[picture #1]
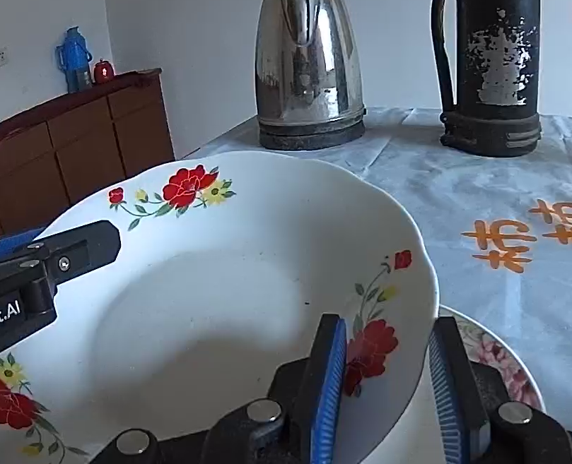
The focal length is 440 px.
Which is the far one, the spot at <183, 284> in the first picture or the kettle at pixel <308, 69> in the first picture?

the kettle at pixel <308, 69> in the first picture

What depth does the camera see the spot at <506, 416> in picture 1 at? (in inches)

~2.8 in

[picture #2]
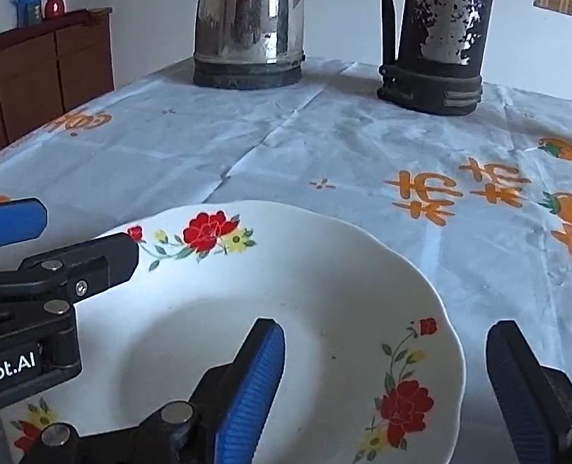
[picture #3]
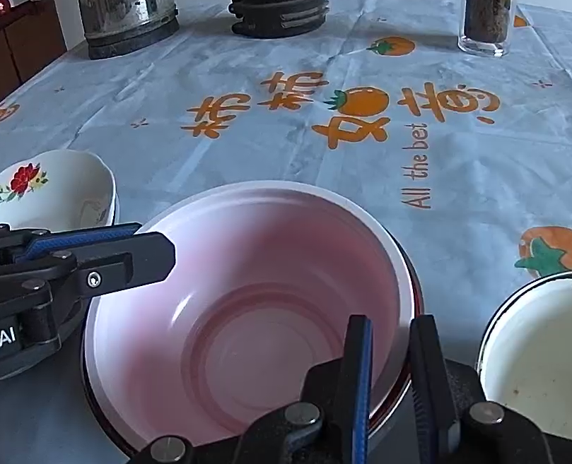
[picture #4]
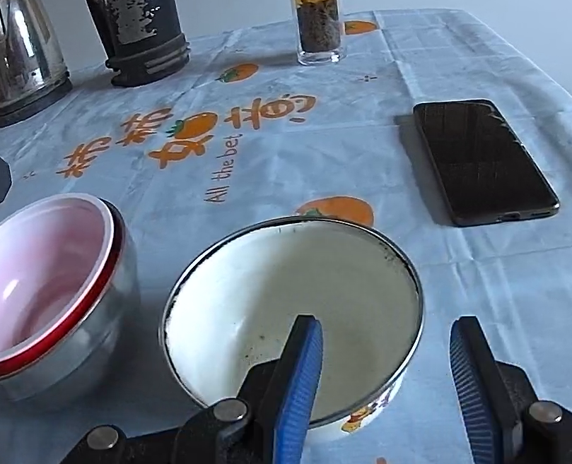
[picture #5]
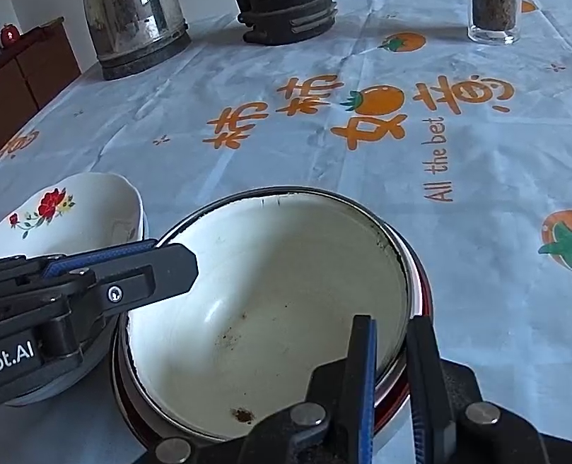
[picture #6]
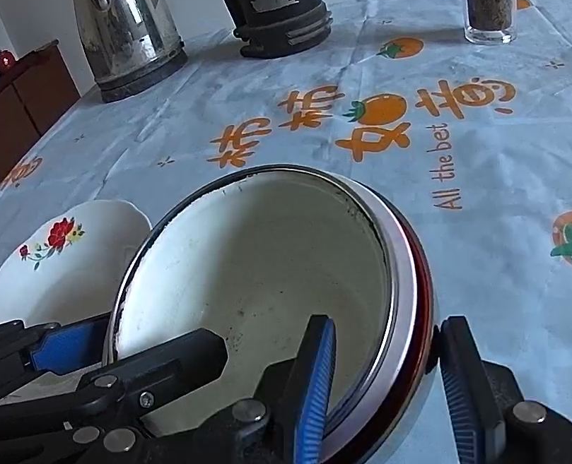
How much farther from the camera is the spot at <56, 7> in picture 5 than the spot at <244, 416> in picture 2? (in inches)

76.8 in

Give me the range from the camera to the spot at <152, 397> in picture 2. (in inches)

~6.4 in

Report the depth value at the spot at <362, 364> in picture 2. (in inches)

~6.5 in

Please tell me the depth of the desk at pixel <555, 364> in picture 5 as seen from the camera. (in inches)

~6.5 in

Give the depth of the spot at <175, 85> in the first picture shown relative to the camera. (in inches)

~92.4 in

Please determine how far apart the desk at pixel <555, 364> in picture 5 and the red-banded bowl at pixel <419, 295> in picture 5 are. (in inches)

~3.6 in

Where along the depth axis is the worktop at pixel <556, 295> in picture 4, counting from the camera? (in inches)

~7.6 in

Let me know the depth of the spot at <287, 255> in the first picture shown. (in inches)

~7.3 in

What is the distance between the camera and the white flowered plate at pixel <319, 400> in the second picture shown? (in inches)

~6.3 in

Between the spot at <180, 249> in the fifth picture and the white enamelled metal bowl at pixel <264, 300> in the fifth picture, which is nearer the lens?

the spot at <180, 249> in the fifth picture

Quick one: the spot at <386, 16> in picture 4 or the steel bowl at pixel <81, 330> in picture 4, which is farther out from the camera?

the spot at <386, 16> in picture 4

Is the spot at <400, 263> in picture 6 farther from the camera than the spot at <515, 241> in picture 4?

nope

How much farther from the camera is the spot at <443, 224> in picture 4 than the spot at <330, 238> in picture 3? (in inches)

3.2 in

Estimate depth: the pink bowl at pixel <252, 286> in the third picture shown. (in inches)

~7.7 in

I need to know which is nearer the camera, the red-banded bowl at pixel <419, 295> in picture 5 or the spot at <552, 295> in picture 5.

the red-banded bowl at pixel <419, 295> in picture 5

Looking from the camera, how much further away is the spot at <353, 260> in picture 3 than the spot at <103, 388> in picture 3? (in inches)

~1.5 in

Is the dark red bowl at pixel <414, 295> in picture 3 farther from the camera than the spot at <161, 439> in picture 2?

yep

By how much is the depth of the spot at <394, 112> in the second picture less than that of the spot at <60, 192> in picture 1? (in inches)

56.0 in

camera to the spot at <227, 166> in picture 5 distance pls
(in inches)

~13.7 in

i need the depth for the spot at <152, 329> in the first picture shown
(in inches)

~6.8 in

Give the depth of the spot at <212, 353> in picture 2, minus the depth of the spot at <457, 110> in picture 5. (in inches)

-5.7 in

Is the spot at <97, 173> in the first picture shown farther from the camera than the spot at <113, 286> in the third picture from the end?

yep

